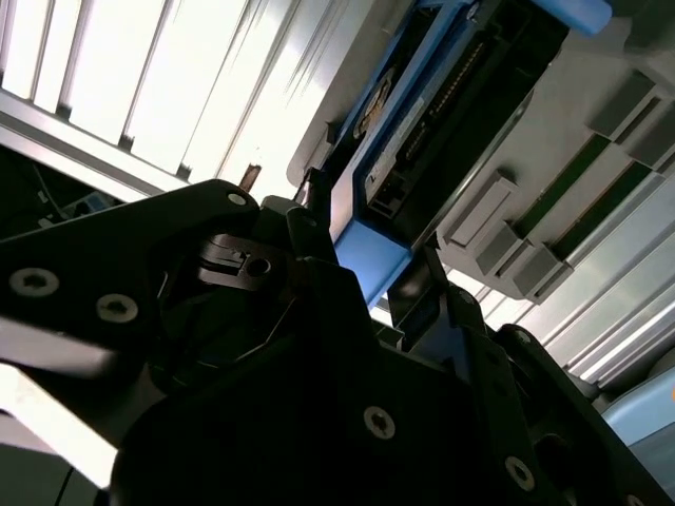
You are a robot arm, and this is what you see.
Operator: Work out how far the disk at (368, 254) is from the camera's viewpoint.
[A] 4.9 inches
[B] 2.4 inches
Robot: [A] 4.9 inches
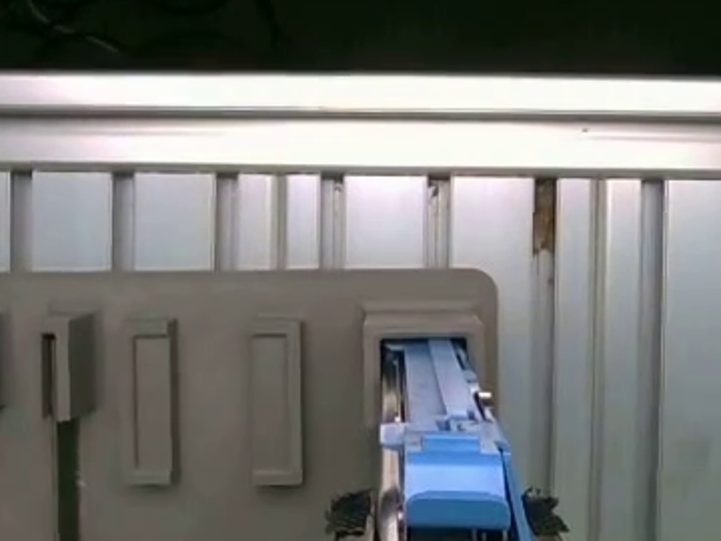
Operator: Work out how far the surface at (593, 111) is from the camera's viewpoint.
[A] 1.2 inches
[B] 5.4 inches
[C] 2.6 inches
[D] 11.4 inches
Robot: [D] 11.4 inches
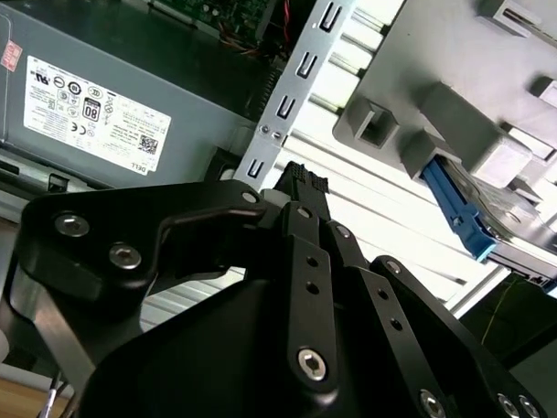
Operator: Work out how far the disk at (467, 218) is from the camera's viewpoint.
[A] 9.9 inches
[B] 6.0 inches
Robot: [A] 9.9 inches
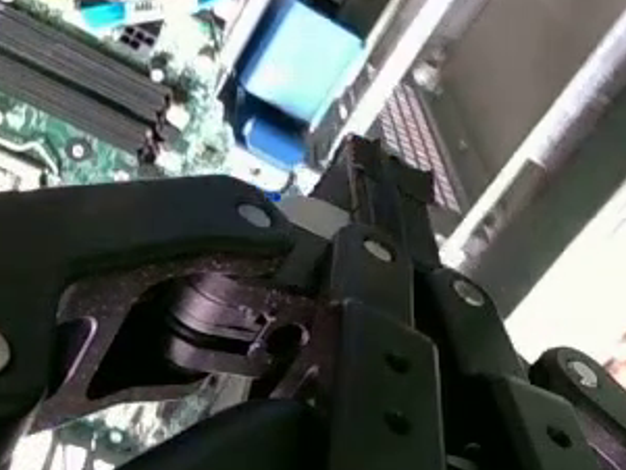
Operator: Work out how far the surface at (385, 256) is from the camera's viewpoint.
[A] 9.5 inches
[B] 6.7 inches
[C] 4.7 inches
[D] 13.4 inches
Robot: [C] 4.7 inches
